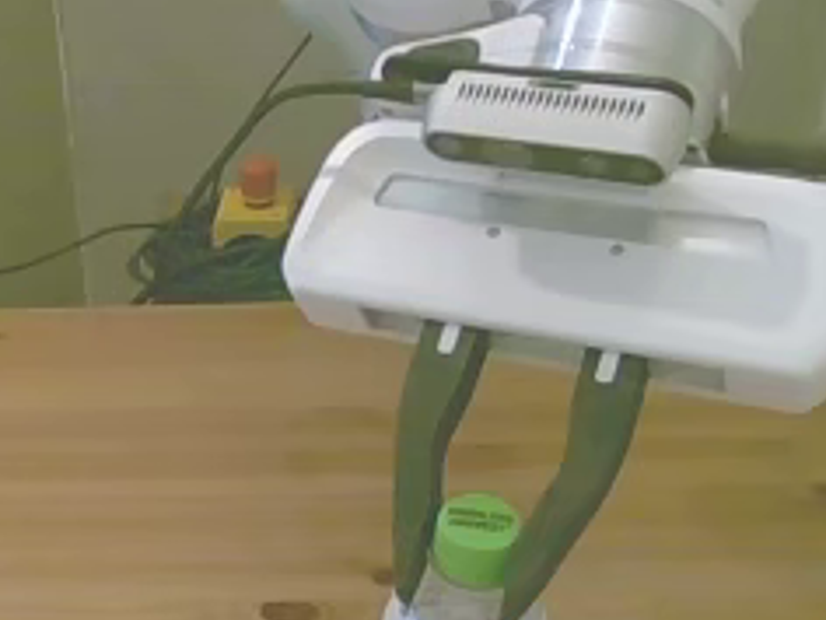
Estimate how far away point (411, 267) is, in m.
0.505
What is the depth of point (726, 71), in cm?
49.7
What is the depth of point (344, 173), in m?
0.526
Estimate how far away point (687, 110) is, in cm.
48.2
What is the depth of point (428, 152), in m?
0.516
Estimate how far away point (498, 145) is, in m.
0.511
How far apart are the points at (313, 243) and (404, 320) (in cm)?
4.7
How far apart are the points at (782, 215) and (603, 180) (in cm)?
6.1
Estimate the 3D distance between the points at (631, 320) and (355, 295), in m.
0.101
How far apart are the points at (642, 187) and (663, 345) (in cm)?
6.2
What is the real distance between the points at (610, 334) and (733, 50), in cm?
12.2
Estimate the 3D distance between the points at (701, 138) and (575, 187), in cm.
4.6
